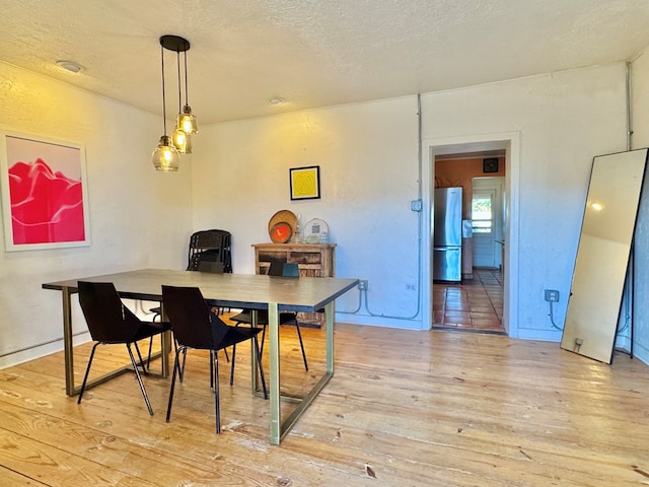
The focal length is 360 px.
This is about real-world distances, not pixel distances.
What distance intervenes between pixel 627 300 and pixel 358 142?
305cm

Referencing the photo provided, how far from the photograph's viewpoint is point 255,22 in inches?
96.1

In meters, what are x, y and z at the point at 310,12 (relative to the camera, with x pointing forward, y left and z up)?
(2.34, 0.09, 1.50)

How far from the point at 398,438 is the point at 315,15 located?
105 inches

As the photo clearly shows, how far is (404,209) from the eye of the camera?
4.05 m

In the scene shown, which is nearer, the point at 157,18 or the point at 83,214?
the point at 157,18

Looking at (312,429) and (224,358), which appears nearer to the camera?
(312,429)

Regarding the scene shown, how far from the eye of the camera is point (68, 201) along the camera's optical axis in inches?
138

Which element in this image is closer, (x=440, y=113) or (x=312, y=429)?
(x=312, y=429)

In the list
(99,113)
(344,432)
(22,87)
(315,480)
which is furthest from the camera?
(99,113)

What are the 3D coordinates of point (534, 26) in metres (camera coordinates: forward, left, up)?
(2.56, -1.50, 1.54)

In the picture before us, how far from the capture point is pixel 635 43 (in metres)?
2.85

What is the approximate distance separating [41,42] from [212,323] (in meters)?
2.52

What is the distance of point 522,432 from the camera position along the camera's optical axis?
203 centimetres

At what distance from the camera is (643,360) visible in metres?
2.99

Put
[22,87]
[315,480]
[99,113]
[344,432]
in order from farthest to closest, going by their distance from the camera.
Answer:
[99,113]
[22,87]
[344,432]
[315,480]

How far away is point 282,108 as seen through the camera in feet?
14.1

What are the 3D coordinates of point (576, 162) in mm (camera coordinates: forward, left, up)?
(3432, -2413, 772)

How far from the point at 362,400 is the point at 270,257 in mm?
2227

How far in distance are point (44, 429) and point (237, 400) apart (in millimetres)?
1111

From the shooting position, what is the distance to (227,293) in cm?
219

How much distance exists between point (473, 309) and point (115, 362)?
13.9ft

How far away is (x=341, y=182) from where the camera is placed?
170 inches
